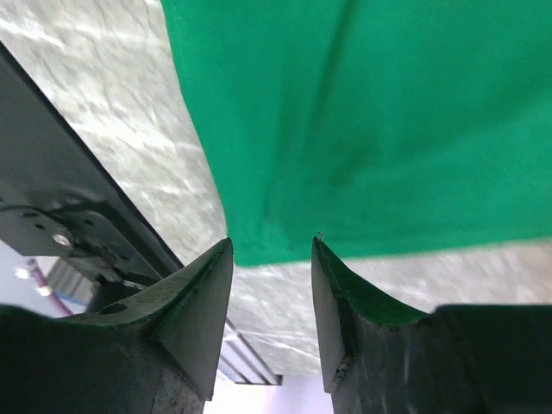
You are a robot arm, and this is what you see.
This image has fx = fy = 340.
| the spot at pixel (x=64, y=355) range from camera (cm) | 4 |
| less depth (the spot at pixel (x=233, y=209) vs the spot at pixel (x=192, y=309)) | spot at pixel (x=192, y=309) |
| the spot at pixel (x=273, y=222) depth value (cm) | 21 |
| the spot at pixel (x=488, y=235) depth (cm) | 20 |
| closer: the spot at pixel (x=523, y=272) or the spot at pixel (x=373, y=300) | spot at pixel (x=373, y=300) |
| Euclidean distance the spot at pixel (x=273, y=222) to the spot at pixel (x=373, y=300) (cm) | 13 |
